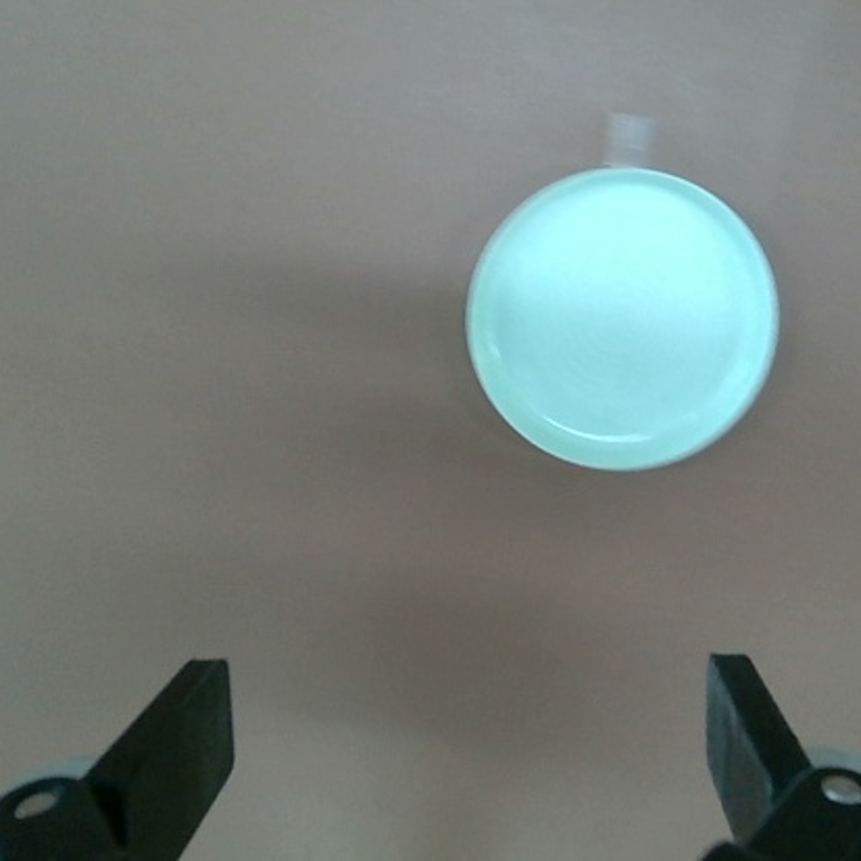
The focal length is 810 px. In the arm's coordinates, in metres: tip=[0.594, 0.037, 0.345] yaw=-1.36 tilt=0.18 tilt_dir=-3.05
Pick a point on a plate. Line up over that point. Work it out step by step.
Plate: pixel (622, 299)
Going straight down, the gripper lands at: (514, 321)
Error right in the picture ~ 0.067 m
Error up in the picture ~ 0.012 m
Picture right, in the arm's axes = (cos(yaw), sin(yaw)) = (cos(-1.36), sin(-1.36)) = (0.209, -0.978)
Picture up, in the arm's axes = (-sin(yaw), cos(yaw)) = (0.978, 0.209)
Move = error right * picture right + error up * picture up = 0.067 * (0.209, -0.978) + 0.012 * (0.978, 0.209) = (0.026, -0.063) m
Target = tip + move = (0.594, 0.037) + (0.026, -0.063) = (0.620, -0.026) m
Length of the move = sqrt(0.026**2 + (-0.063)**2) = 0.068 m
Lined up before moving (within 0.02 m)? 0.068 >= 0.02, so no
